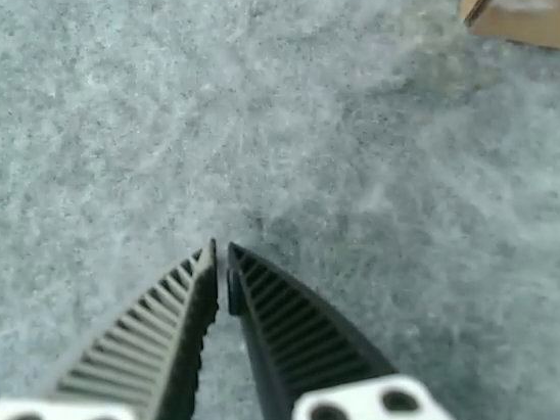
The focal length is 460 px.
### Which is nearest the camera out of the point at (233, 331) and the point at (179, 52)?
The point at (233, 331)

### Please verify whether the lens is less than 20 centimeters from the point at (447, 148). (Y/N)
Y

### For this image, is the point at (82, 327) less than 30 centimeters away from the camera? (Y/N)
Y

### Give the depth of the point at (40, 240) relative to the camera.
15.1 centimeters

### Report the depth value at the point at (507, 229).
15.0 centimeters

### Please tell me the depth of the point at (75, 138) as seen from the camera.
16.0 centimeters

